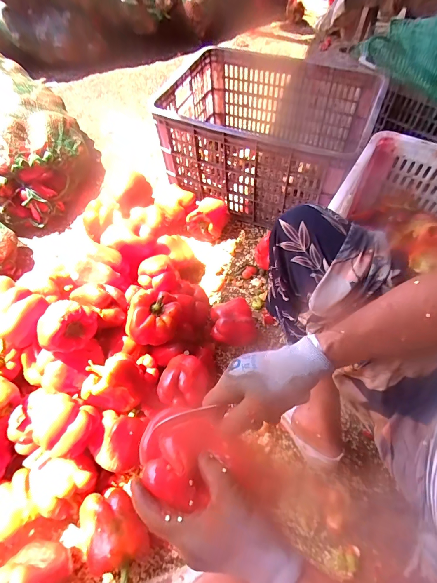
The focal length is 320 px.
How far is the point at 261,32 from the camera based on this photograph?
158.9 centimetres

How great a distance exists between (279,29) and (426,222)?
141.9 centimetres

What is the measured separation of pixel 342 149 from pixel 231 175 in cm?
41.9

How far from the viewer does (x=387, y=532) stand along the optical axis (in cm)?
55.5

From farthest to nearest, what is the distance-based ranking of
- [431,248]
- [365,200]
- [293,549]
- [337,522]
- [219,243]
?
[219,243], [365,200], [431,248], [337,522], [293,549]

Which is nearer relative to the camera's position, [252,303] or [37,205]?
[252,303]

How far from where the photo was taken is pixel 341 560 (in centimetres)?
54.7

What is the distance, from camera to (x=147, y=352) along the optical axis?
2.245ft

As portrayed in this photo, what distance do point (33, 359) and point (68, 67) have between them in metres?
1.477

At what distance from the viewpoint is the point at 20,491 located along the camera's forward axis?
22.16 inches

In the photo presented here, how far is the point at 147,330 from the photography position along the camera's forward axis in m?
0.625

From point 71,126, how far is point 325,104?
792 mm

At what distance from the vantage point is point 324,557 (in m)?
0.554

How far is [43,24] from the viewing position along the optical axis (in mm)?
1369

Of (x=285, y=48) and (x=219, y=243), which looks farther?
(x=285, y=48)

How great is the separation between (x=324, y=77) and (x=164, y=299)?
73.0 cm

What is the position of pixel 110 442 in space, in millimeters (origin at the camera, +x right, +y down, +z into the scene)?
(-192, 267, 575)

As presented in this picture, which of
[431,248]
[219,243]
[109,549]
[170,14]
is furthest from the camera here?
[170,14]

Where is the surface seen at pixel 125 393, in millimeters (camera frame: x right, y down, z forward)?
(-177, 195, 619)

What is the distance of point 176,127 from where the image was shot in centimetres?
78.5

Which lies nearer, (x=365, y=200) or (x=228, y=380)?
(x=228, y=380)

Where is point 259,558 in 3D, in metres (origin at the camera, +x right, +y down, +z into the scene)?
(0.036, 0.231, 0.282)

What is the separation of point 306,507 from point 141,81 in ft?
5.390
